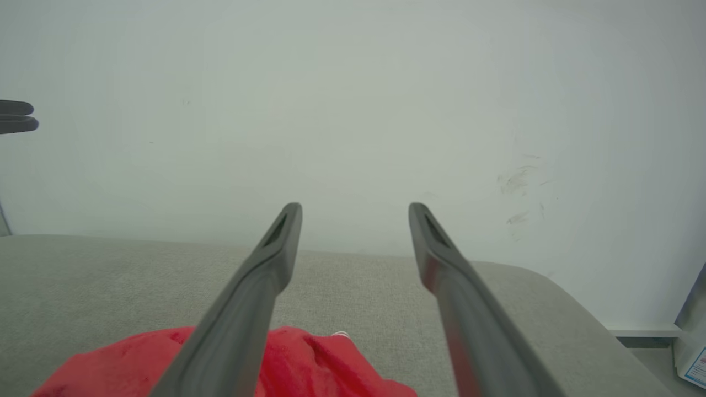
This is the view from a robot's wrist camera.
How far do you reckon the pale wall located at [353, 82] is from the spot at pixel [450, 288]? Give it in mm. No need to be exact.
539
Let me know the depth of the spot at pixel [230, 138]. Give it in mm. No need to be exact.
600
Give me the depth of the pale wall located at [353, 82]. Give it in mm. No need to be exact.
546
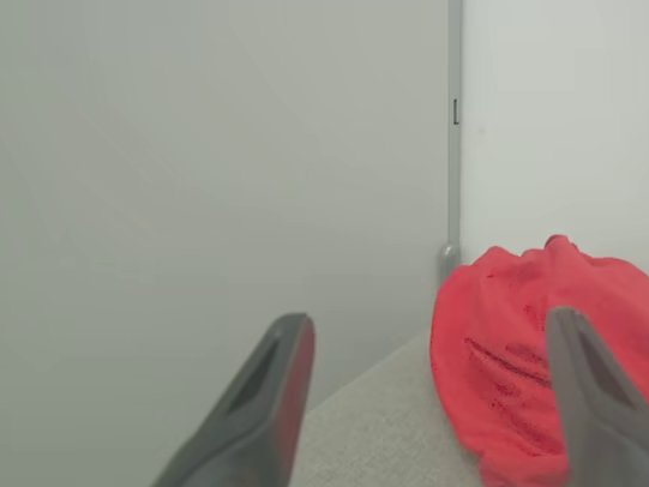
How far do you reckon the garment located at [520, 377] is from the spot at pixel [262, 55]? Give it in mm. No need to be exact.
458
Let me know the depth of the garment located at [520, 377]. Give it in mm. No need to be exact.
303
Give me the depth of the spot at pixel [605, 276]. Give it in mm. No need to be exact.
338
